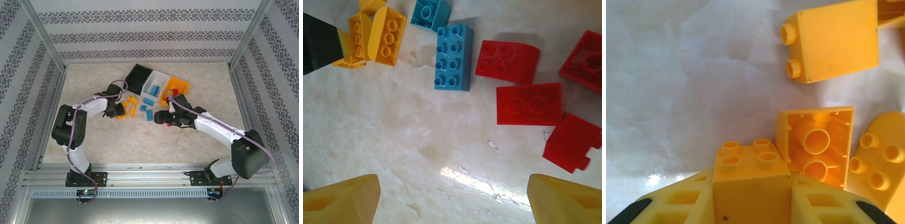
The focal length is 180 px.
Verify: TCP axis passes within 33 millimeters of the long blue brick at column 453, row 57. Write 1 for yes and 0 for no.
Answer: 0
